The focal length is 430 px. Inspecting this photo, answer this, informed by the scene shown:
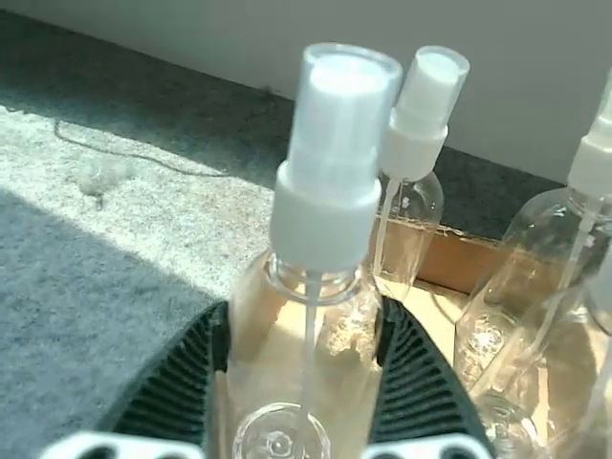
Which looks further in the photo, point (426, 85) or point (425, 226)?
point (425, 226)

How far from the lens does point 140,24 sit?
1.321 ft

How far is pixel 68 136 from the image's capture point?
1.049 feet

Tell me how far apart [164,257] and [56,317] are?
60mm

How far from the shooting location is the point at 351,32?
12.84 inches

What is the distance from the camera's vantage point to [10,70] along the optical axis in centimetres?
37.8

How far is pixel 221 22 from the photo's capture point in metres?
0.37

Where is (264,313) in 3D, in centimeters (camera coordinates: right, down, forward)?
(-1.4, 2.2, 11.4)

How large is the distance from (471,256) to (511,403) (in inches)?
2.89

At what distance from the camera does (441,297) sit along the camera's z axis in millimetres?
243

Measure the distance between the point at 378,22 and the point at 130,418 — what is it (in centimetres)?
30.9

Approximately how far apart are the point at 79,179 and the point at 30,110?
0.338ft

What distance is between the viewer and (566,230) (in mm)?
161

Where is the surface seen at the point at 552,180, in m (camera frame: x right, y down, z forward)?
(0.181, -0.038, 0.332)

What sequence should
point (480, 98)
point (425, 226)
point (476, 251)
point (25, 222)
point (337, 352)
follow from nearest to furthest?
1. point (337, 352)
2. point (425, 226)
3. point (476, 251)
4. point (25, 222)
5. point (480, 98)

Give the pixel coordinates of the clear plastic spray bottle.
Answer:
(297, 335)

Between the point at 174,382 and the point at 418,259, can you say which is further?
the point at 418,259

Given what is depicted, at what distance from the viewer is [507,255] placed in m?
0.19
